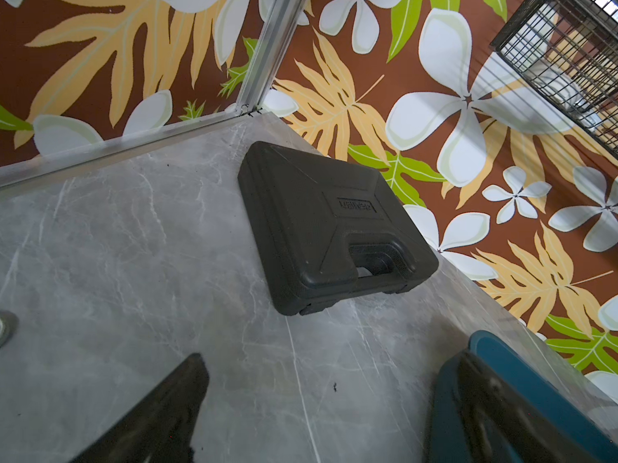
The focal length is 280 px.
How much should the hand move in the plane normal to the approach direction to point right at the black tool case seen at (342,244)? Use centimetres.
1.2 to the right, 6.7 down
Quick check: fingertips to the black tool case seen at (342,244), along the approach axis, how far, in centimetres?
17.8
